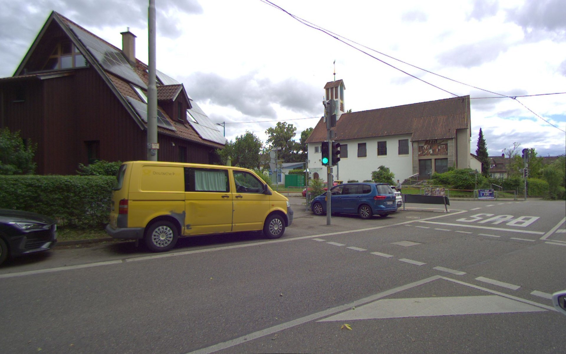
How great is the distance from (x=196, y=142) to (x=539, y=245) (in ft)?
53.5

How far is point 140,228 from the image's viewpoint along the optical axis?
6.23m

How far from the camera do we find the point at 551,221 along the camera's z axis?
35.2ft

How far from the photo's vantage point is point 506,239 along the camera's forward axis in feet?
25.3

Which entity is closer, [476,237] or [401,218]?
[476,237]

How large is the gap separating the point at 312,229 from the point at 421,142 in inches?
1484

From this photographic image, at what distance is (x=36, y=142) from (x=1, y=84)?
11.0 ft

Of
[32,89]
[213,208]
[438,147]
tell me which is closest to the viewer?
[213,208]

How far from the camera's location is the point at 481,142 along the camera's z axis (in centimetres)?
7642

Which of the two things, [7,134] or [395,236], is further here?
[7,134]

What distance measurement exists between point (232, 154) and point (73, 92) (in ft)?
27.4

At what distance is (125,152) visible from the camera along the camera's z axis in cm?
1338

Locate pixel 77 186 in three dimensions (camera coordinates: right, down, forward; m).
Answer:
(-5.47, 0.19, 7.64)

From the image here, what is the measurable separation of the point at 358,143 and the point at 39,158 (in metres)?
43.0

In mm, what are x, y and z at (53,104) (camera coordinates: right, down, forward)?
(-10565, -3262, 13218)

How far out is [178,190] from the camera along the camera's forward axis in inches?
260

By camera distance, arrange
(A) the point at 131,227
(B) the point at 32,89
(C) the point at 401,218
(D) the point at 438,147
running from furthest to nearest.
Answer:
(D) the point at 438,147, (B) the point at 32,89, (C) the point at 401,218, (A) the point at 131,227

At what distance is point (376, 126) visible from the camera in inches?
1867

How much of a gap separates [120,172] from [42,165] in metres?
9.70

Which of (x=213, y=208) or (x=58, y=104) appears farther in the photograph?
(x=58, y=104)

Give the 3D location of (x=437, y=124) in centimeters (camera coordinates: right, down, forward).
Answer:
(2175, -745, 4162)

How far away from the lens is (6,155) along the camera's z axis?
11665mm

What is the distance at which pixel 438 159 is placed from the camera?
133 feet
